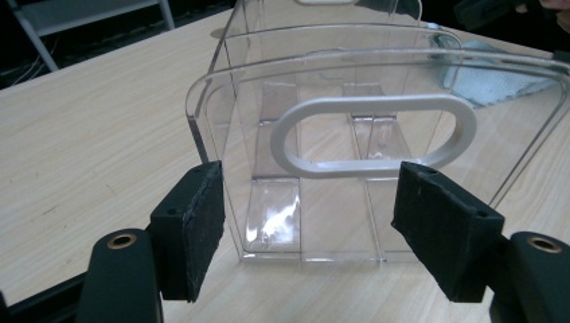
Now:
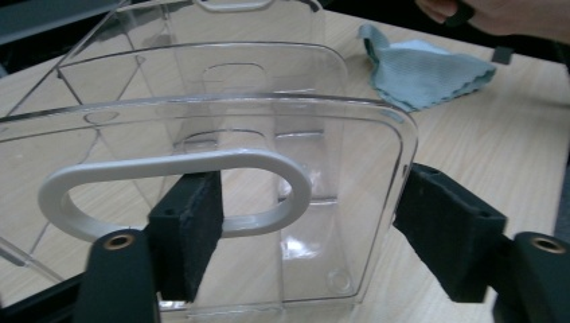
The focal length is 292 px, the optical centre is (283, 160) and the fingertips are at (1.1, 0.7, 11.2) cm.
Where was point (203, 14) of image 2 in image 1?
[294, 5]
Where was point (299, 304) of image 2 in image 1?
[396, 258]
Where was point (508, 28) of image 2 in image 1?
out of view
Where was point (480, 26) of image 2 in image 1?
[557, 25]
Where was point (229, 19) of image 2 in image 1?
[319, 13]
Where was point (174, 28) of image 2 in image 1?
[264, 18]
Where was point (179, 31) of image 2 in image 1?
[268, 20]
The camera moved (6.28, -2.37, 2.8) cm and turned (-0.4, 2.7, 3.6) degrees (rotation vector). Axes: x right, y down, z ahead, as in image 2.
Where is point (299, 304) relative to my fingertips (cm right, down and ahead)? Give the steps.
In image 1: (396, 258)
Lens distortion: small
Corrected for the turn = (396, 258) rotated by (0.4, -2.7, -3.6) degrees = (386, 247)
Shift in x = 386 − 299 = 87 px
Pixels from centre = 386 − 283 = 103 px
Depth = (focal length × move right − pixels from centre × move ahead) ÷ shift = (292 × 6.28 − 103 × 2.8) ÷ 87 = (1833.76 − 288.4) ÷ 87 = 1545.36 ÷ 87 = 17.8 cm
Right of the camera = (x − centre x) × depth ÷ focal length = (299 − 283) × 17.8 ÷ 292 = 1.0 cm
Down from the camera = (y − centre y) × depth ÷ focal length = (304 − 160) × 17.8 ÷ 292 = 8.8 cm
From the fingertips = (right, down, depth) − fingertips = (1.0, 8.8, 17.8) − (1.1, 0.7, 11.2) = (-0.1, 8.1, 6.6) cm
Between the fingers? no
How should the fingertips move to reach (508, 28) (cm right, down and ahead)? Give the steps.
In image 1: out of view, so can't triangulate
Estimated depth ≈ 24.9 cm
Right of the camera ≈ 19.4 cm
Down from the camera ≈ -11.4 cm
From the fingertips = (right, down, depth) − fingertips = (19.4, -11.4, 24.9) − (1.1, 0.7, 11.2) = (18.3, -12.1, 13.7) cm
Between the fingers? no
